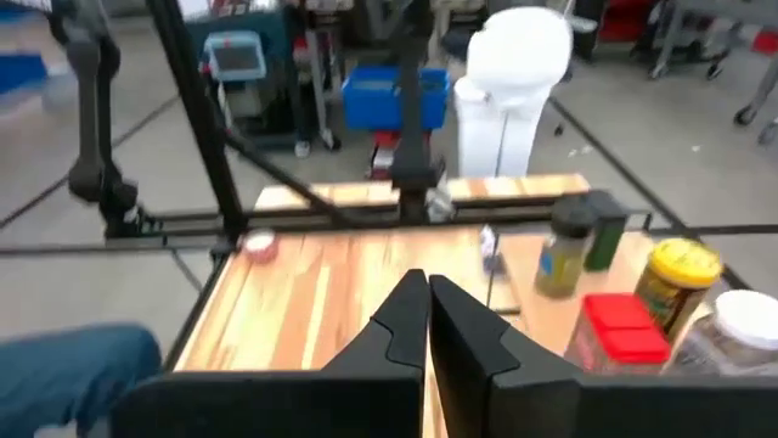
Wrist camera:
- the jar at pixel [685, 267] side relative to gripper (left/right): Right.
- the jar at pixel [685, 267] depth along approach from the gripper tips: 19 centimetres.
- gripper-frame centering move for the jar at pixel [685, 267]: 23 centimetres right, 9 centimetres down.
